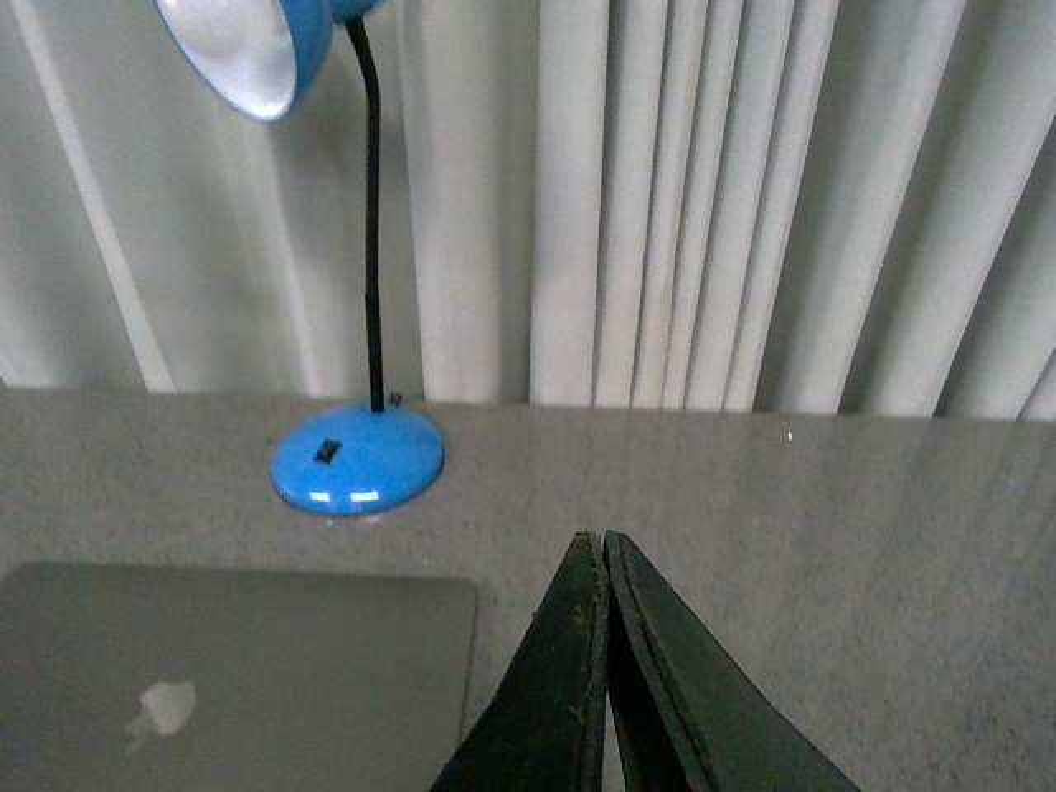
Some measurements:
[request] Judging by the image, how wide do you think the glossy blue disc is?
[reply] 13.5 centimetres.
